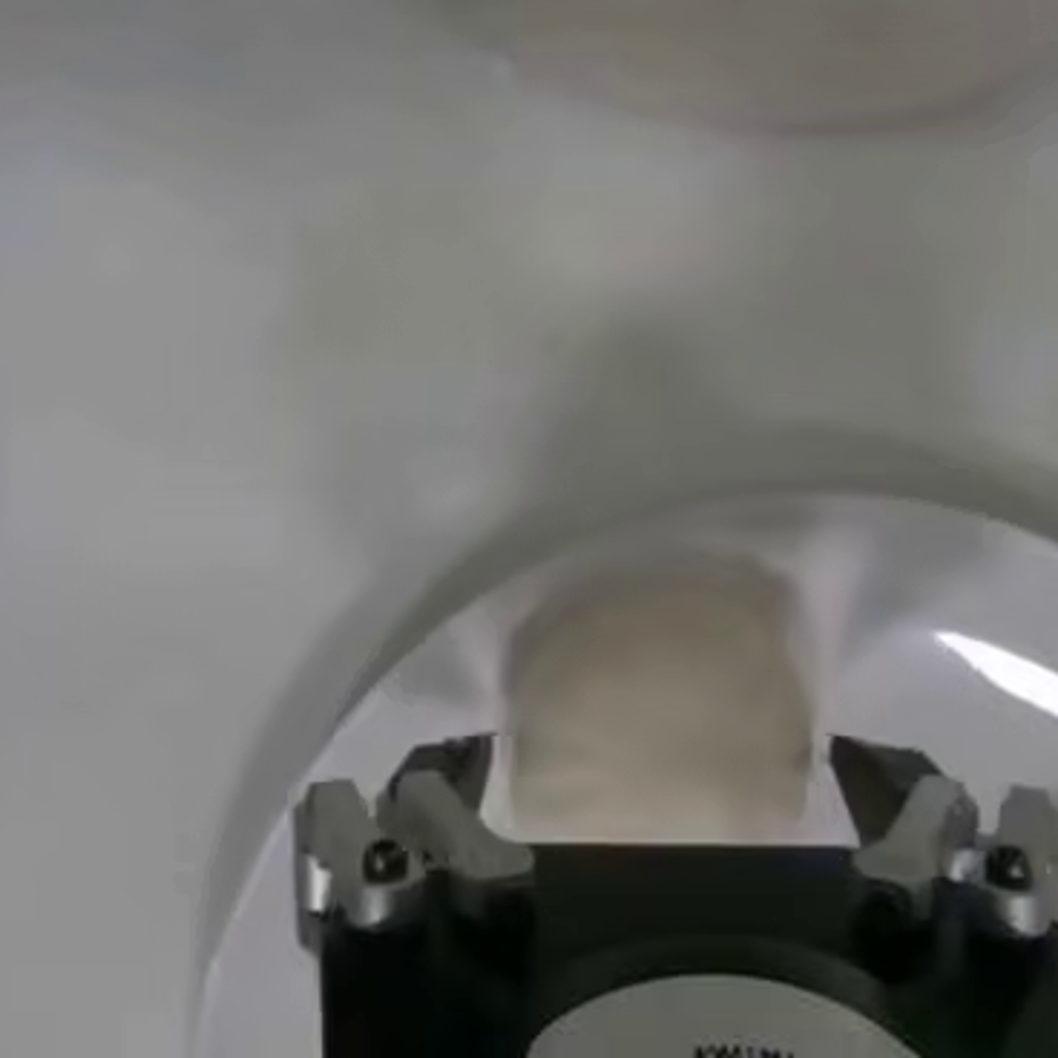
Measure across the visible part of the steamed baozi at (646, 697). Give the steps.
Real size ≈ 8.2 cm
Opposite edges: (507, 697), (812, 697)
Size in pixels = 812 - 507 = 305 px
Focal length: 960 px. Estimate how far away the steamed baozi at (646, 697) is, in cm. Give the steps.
Distance = focal length × real size / size in pixels = 960 × 8.2 / 305 = 25.8 cm
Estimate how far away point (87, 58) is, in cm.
26.9
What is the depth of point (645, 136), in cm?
27.9
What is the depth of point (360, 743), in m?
0.241
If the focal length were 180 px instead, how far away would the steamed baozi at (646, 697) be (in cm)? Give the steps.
Distance = focal length × real size / size in pixels = 180 × 8.2 / 305 = 4.8 cm
